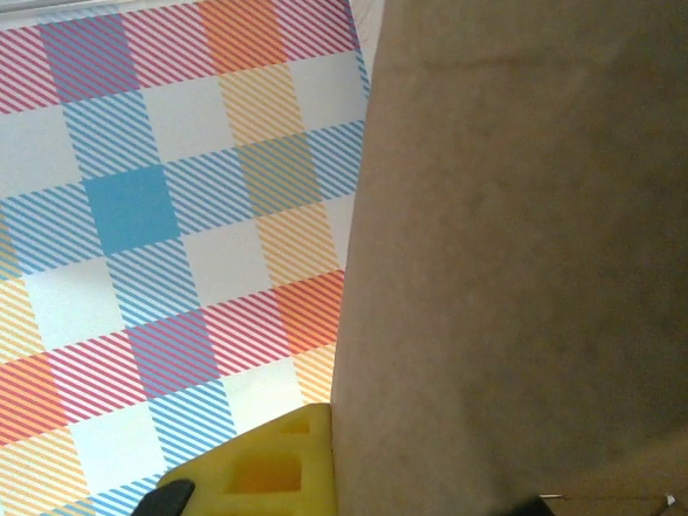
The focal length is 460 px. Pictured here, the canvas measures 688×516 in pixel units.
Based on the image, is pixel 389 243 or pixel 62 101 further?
pixel 62 101

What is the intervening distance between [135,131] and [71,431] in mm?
348

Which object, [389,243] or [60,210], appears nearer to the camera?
[389,243]

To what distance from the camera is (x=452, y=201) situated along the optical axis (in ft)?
0.191

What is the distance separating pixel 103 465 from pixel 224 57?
0.494m

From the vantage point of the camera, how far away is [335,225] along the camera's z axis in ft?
1.883

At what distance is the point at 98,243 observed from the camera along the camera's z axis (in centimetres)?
50.9

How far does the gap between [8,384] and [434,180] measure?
1.949 ft

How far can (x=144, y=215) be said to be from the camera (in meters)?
0.520

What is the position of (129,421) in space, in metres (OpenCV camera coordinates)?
(-0.248, 0.189, 0.522)

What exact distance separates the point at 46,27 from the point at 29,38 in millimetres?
21

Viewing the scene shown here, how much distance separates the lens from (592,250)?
4.7 cm

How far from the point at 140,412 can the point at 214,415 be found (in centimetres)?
8.4

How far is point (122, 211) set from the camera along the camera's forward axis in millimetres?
514

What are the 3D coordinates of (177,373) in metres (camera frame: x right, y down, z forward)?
(-0.196, 0.136, 0.533)

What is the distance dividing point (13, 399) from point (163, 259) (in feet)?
0.727

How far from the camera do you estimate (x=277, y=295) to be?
559 mm

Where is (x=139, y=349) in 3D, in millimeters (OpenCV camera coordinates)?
(-236, 105, 523)

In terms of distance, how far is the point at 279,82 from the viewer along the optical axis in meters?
0.552

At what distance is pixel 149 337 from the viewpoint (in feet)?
1.722
